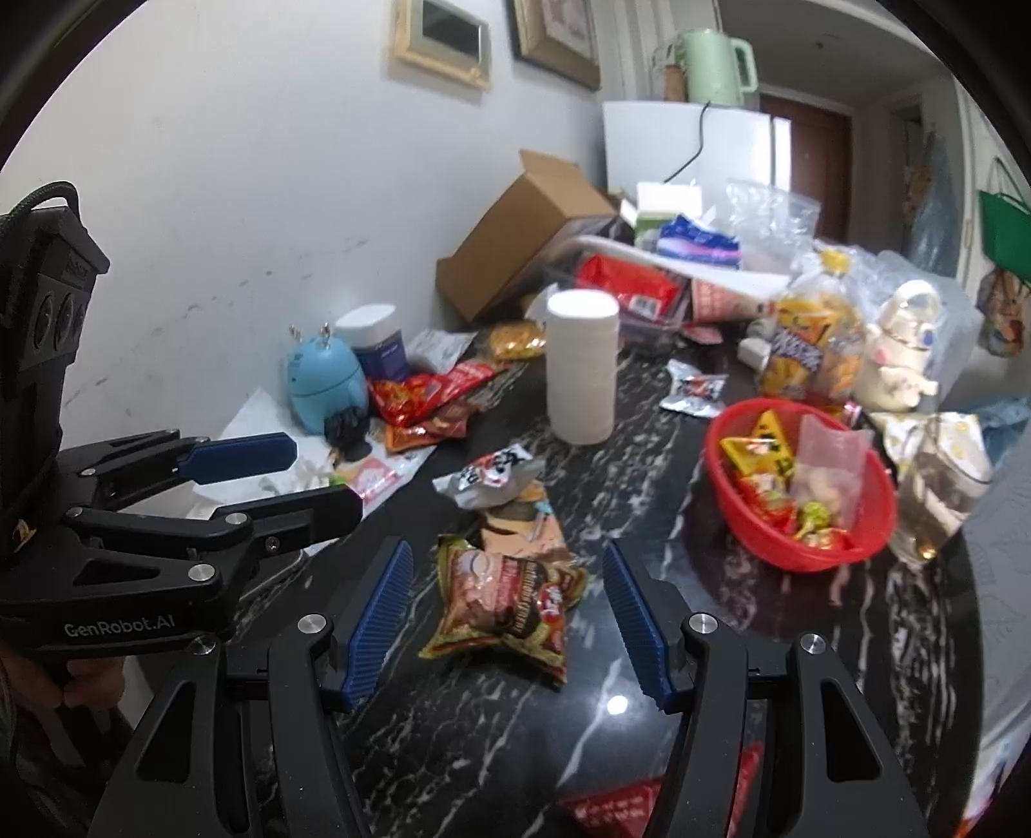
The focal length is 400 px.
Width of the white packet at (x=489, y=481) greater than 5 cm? No.
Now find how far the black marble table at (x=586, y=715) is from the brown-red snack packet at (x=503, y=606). About 8.5 cm, straight-line.
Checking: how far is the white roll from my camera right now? Maybe 33.2 cm.
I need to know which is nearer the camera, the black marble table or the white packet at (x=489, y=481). Should be the black marble table.
